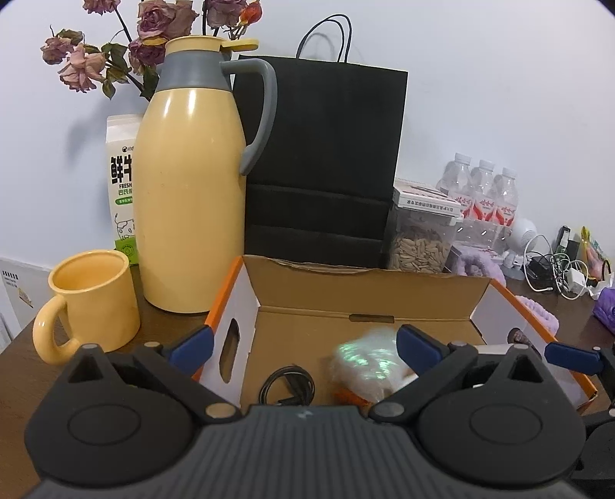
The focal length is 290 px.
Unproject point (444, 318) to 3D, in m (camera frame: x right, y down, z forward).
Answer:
(0.187, 0.084, 0.352)

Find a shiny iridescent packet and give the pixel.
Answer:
(365, 357)

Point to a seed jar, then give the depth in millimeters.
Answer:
[419, 242], 430 millimeters

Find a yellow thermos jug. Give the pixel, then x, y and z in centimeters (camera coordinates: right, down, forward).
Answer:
(188, 192), at (-11.7, -6.4, 26.5)

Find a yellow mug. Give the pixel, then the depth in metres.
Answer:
(92, 299), 0.206 metres

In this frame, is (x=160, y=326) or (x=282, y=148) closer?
(x=160, y=326)

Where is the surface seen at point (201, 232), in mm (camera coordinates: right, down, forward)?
(-109, -26, 287)

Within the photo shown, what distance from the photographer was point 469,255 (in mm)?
383

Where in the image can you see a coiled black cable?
(286,386)

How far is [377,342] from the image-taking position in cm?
22.0

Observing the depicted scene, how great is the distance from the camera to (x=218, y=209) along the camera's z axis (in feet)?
0.944

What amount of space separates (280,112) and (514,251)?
0.563m

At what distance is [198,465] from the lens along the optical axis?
0.131 ft

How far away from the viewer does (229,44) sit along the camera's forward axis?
0.233 meters

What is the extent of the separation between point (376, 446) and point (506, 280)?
626 mm

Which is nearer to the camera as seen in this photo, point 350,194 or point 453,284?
point 453,284

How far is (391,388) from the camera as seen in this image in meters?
0.203

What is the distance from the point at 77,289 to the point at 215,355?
0.204 m

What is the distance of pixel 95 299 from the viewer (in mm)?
208

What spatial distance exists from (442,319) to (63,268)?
46.9cm

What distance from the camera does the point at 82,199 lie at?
1.710 ft

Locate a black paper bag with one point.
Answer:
(319, 154)

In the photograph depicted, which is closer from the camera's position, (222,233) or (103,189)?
(222,233)
